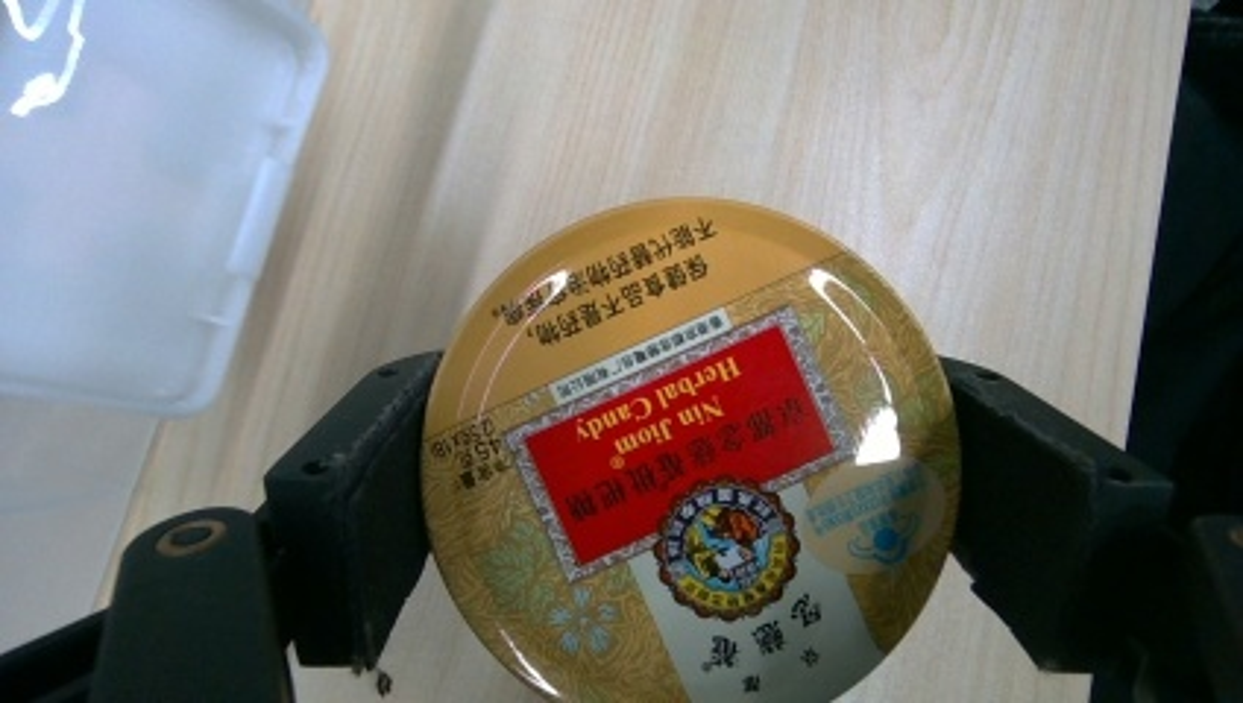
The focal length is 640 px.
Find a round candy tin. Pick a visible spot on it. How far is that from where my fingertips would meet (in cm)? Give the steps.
Where the fingertips would meet: at (679, 388), depth ≈ 11.2 cm
Round candy tin: at (693, 440), depth ≈ 7.6 cm
Forward = object depth - fingertip depth = 7.6 - 11.2 = -3.6 cm
Right of the fingertips ≈ -0.2 cm
Down from the fingertips ≈ 0.4 cm
Straight-line distance = √(forward² + right² + down²) = √((-3.6)² + (-0.2)² + 0.4²) = 3.6 cm
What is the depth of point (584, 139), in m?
0.164
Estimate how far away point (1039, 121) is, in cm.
17.1
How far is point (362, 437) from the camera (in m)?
0.071
